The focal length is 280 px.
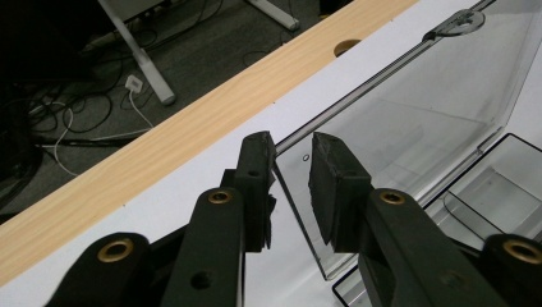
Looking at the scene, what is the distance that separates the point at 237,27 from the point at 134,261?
1631 millimetres

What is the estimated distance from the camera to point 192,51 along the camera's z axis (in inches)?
57.62

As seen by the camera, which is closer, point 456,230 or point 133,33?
point 456,230

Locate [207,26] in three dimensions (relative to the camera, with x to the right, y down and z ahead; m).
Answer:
(-0.354, -0.722, 1.570)

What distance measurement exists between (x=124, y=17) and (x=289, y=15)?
80.4 centimetres

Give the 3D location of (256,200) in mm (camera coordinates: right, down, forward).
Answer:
(-4, 14, 81)

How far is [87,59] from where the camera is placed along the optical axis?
5.182 feet

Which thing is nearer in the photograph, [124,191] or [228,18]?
[124,191]

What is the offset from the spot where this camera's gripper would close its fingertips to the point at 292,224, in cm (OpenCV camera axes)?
(0.9, 5.7, 13.6)

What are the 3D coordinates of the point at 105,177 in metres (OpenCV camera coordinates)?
(-0.203, 0.030, 0.340)

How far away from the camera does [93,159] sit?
3.875ft

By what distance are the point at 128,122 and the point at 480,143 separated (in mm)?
1331

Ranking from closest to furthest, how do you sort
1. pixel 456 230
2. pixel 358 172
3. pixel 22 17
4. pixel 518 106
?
pixel 358 172 → pixel 456 230 → pixel 518 106 → pixel 22 17

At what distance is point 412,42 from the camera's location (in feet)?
1.126

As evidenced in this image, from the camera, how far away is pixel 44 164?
1204mm

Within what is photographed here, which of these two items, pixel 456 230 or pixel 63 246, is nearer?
pixel 456 230

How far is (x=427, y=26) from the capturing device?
0.353 m

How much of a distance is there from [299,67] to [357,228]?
33.4 centimetres

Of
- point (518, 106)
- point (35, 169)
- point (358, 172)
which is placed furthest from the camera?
point (35, 169)

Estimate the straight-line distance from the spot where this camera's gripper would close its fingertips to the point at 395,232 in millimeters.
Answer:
55

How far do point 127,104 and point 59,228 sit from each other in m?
1.156

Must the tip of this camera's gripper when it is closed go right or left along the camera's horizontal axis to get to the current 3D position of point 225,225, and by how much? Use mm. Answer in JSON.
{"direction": "left", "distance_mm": 21}

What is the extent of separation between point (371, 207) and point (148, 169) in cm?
31.5

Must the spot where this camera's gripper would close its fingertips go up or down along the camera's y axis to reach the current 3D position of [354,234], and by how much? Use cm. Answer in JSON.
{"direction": "down", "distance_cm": 1.8}

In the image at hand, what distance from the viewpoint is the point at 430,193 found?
0.683 ft

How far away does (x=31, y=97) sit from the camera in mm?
1462

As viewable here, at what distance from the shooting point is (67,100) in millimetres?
1412
